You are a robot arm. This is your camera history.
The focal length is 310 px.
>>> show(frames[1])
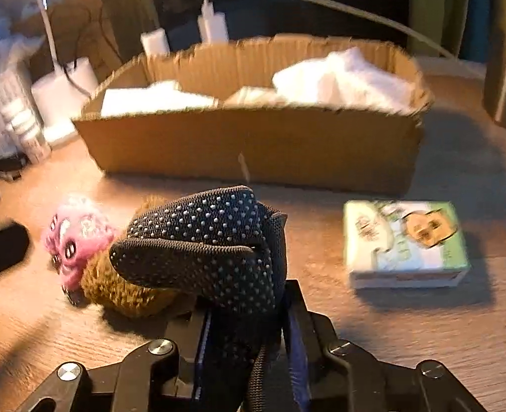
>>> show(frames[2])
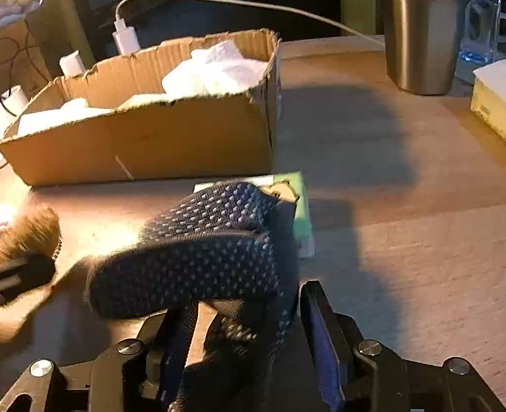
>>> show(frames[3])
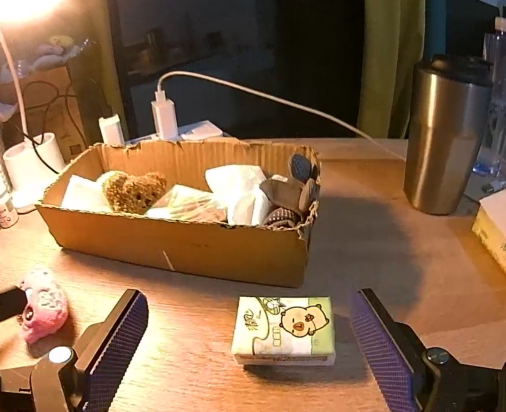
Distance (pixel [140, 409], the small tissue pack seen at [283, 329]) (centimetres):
11.0
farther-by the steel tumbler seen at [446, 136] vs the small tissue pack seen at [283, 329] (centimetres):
6.5
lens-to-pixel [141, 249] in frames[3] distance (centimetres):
24.5
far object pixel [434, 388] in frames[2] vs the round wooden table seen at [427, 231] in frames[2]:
round wooden table seen at [427, 231] in frames[2]
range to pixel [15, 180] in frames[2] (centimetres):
28.3
